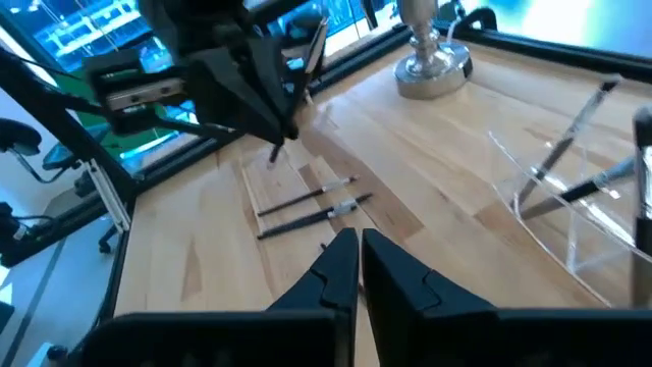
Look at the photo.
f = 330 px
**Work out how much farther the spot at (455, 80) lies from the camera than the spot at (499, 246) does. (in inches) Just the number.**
8.3

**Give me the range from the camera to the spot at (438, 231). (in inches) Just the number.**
13.8

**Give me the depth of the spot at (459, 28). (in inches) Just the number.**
25.0

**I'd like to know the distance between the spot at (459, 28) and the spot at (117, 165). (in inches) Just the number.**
28.3

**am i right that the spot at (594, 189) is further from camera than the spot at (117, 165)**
Nope

